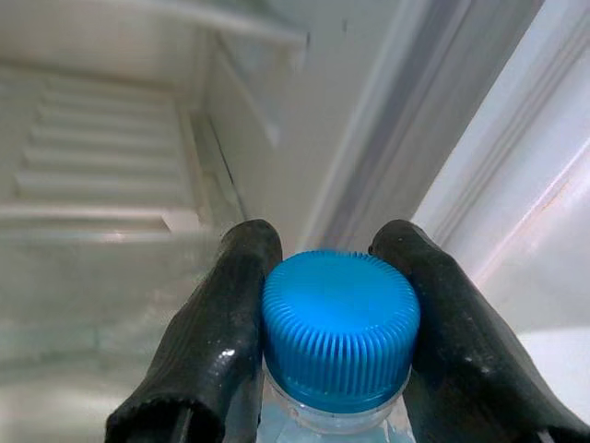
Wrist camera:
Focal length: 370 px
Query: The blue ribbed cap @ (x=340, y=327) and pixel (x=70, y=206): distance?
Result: 10.4 inches
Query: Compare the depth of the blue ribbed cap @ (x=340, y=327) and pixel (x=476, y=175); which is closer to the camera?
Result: the blue ribbed cap @ (x=340, y=327)
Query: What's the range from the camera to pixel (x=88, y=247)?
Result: 11.2 inches
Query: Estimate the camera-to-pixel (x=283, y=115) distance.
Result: 10.3 inches
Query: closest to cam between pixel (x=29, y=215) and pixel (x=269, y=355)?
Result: pixel (x=269, y=355)
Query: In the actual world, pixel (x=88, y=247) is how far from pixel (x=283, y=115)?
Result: 7.0 inches
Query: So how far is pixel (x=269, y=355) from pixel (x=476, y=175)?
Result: 4.6 inches
